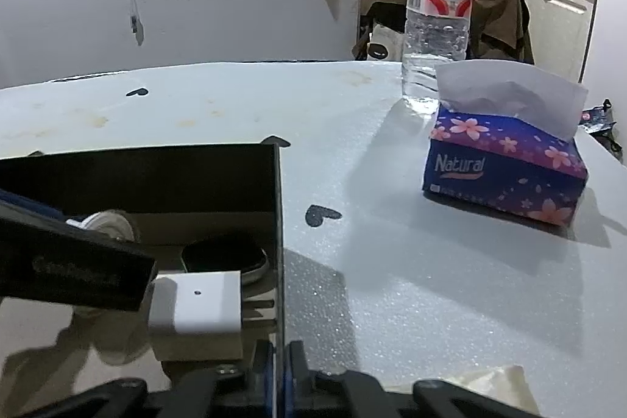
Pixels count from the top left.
### Suppose the white charger cube located at 196,309 is pushed on its right side, camera view. Does it slide toward the purple tissue pack located at 501,163?
No.

### Looking through the camera, which side of the purple tissue pack located at 501,163 does the white charger cube located at 196,309 sit on, left or right?
Left.

### If you rotated this photo by 180 degrees, would the white charger cube located at 196,309 be the higher of the two, compared with the purple tissue pack located at 501,163?
Yes.

### Turn the image a quarter turn counterclockwise. Which of the purple tissue pack located at 501,163 or the white charger cube located at 196,309 would then be further right?
The white charger cube.

